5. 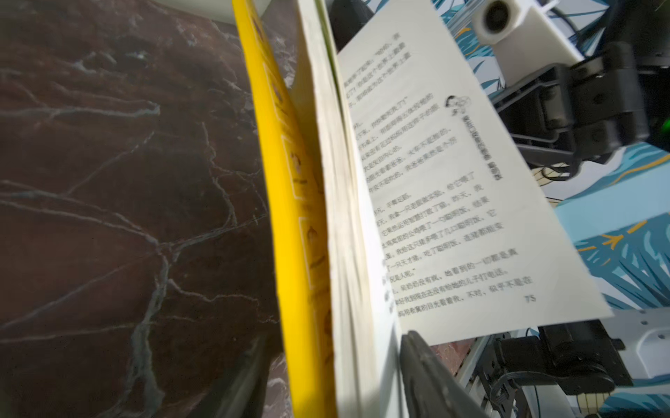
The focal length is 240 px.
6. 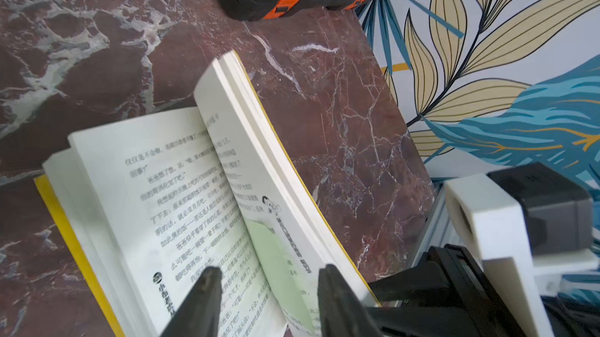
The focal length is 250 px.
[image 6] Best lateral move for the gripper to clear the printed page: right.
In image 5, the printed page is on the right.
